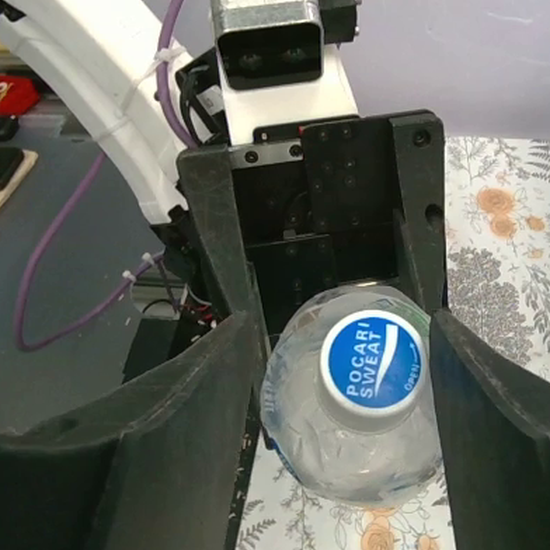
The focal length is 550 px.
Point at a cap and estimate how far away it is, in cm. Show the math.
Position in the image: (372, 358)
Opposite edges: (373, 310), (373, 432)
Span in pixels = 432 − 310 = 122 px
Physical span ≈ 3.2 cm
Distance from the camera = focal length × physical span / span in pixels = 550 × 3.2 / 122 = 14.4 cm
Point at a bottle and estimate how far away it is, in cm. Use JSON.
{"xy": [348, 397], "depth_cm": 13.9}
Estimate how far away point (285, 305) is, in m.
0.27
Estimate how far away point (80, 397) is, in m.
0.53
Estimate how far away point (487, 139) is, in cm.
73.9
